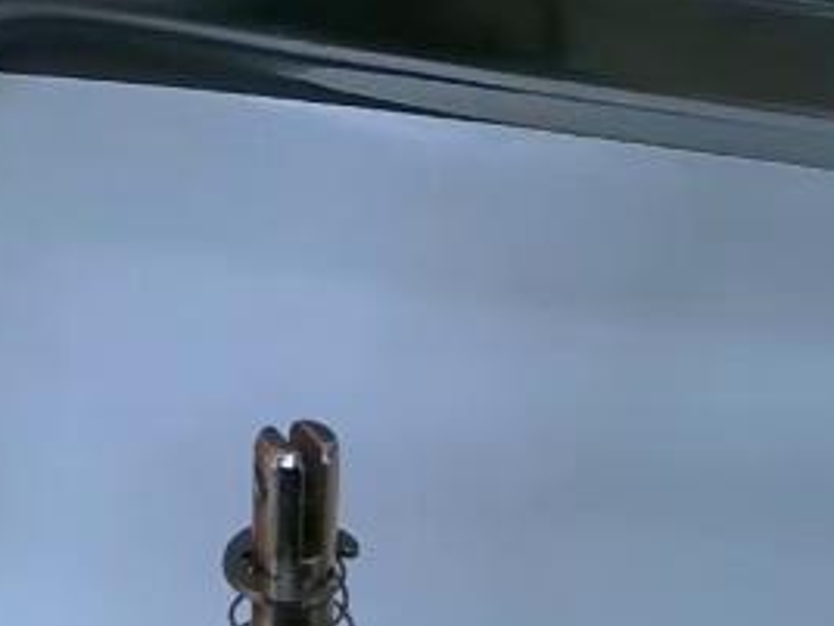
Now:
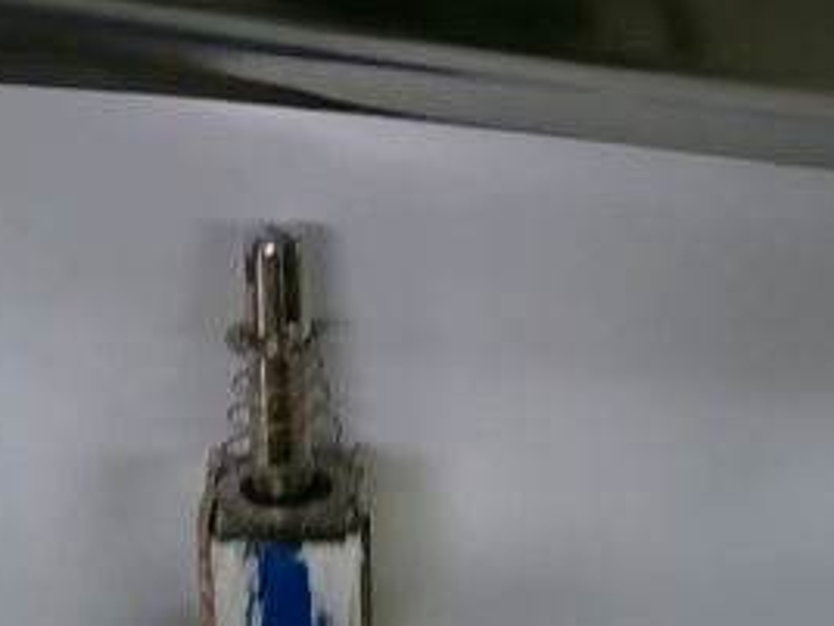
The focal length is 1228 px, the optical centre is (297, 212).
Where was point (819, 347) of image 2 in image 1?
[681, 281]
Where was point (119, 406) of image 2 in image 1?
[156, 320]
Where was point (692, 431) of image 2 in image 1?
[586, 344]
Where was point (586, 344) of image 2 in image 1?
[508, 276]
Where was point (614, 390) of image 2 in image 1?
[529, 312]
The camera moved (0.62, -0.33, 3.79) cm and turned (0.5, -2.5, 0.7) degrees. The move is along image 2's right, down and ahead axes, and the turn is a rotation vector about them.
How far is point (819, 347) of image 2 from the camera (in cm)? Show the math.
Same point in image 1: (681, 281)
Lens distortion: small
Corrected for the turn = (681, 281) rotated by (-0.5, 2.5, -0.7) degrees = (742, 288)
Parallax in x = 742 - 819 = -77 px
Pixels from centre = 742 - 297 = 445 px
Depth = (focal length × move right - pixels from centre × move ahead) / parallax = (1228 × 0.62 - 445 × 3.79) / (-77) = (761.36 - 1686.55) / (-77) = -925.19 / (-77) = 12.0 cm
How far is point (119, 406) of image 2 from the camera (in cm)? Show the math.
Same point in image 1: (156, 320)
Lens distortion: small
Corrected for the turn = (156, 320) rotated by (-0.5, 2.5, -0.7) degrees = (211, 332)
Parallax in x = 211 - 119 = 92 px
Pixels from centre = 211 - 297 = -86 px
Depth = (focal length × move right - pixels from centre × move ahead) / parallax = (1228 × 0.62 - (-86) × 3.79) / 92 = (761.36 - (-325.94)) / 92 = 1087.3 / 92 = 11.8 cm
